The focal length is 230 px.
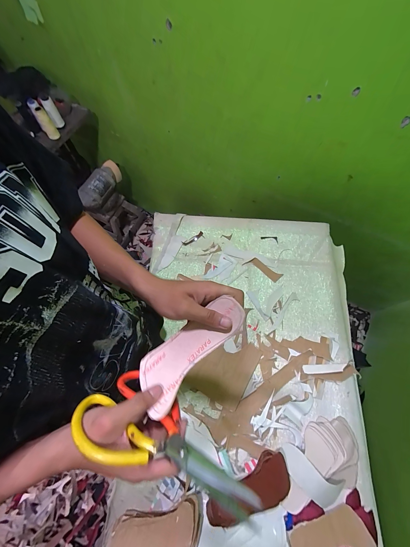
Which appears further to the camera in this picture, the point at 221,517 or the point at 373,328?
the point at 373,328

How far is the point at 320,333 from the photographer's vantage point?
0.66 metres

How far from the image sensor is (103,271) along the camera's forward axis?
0.36 m

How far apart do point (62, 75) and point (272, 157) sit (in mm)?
955

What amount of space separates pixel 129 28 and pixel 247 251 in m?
0.80

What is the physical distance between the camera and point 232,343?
2.109 ft

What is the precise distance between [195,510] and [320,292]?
625 mm

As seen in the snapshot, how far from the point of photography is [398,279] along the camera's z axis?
109.0 cm

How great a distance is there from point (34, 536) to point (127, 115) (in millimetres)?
1949

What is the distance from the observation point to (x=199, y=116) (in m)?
0.87

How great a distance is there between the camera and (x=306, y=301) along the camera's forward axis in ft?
2.28

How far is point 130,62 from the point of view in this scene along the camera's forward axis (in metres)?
0.81

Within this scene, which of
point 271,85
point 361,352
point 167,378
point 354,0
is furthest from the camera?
point 361,352

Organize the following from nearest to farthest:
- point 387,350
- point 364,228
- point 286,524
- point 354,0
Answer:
point 354,0 → point 286,524 → point 364,228 → point 387,350

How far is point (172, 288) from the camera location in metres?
0.30

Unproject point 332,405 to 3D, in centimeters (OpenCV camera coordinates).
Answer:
(33.2, 34.3, 58.7)

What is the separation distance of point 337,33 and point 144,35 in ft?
1.92

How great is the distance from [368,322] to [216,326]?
1519 mm

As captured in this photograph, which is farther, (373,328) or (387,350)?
(373,328)

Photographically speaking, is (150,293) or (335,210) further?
(335,210)

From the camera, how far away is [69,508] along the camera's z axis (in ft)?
3.51

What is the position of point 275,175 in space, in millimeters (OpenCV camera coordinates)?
(297, -413, 950)

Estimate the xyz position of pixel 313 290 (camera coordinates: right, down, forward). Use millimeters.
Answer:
(340, 52, 705)
